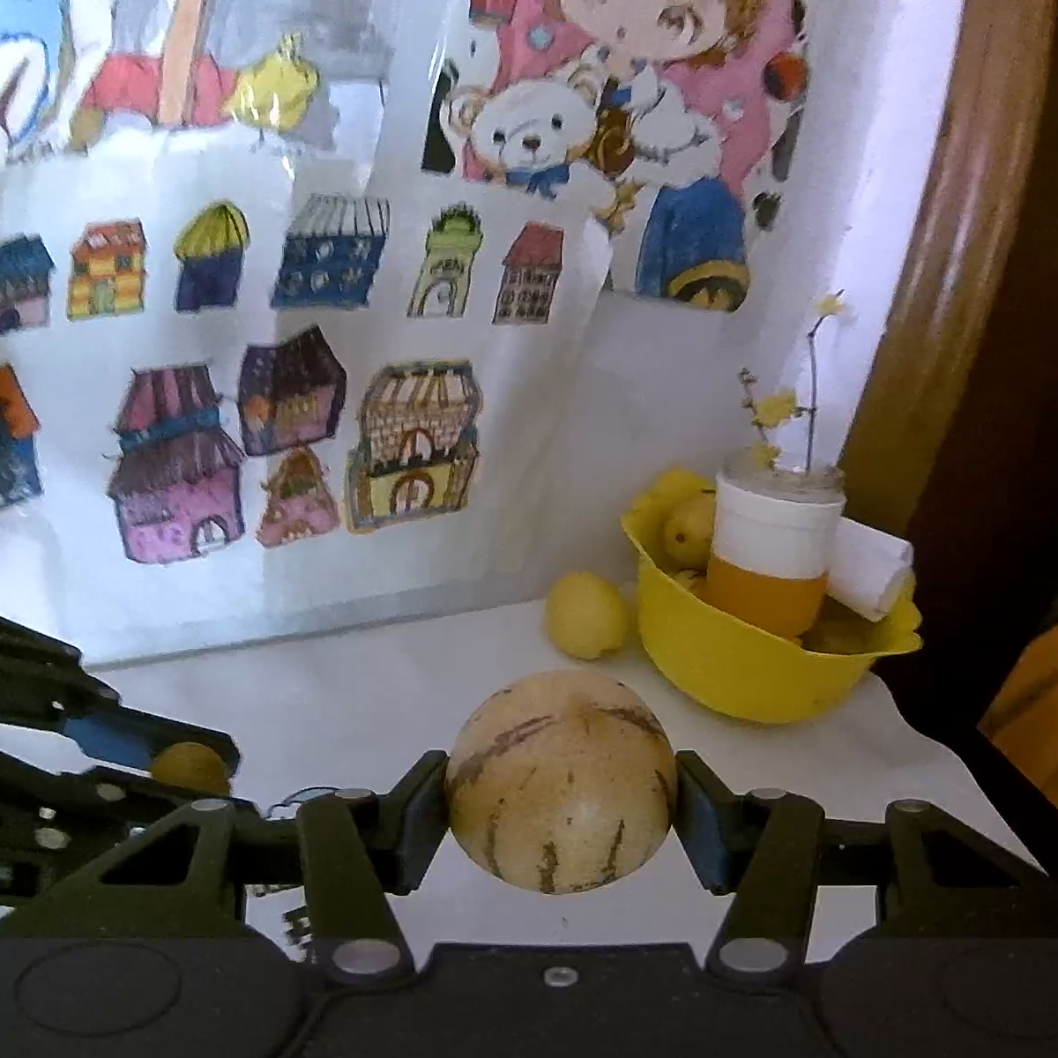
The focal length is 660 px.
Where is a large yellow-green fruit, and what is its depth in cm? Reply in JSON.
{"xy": [561, 773], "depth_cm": 11.7}
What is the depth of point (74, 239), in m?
0.203
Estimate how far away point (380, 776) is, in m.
0.340
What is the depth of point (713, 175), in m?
0.353
